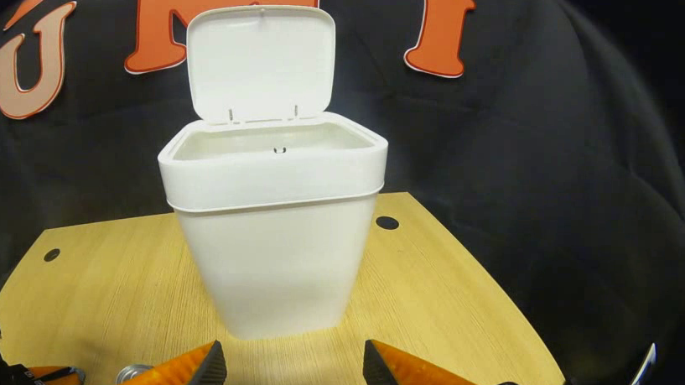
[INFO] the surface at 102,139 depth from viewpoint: 361 millimetres
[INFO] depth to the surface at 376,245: 530 millimetres
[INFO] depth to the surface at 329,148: 365 millimetres
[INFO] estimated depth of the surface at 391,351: 117 millimetres
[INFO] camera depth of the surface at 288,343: 306 millimetres
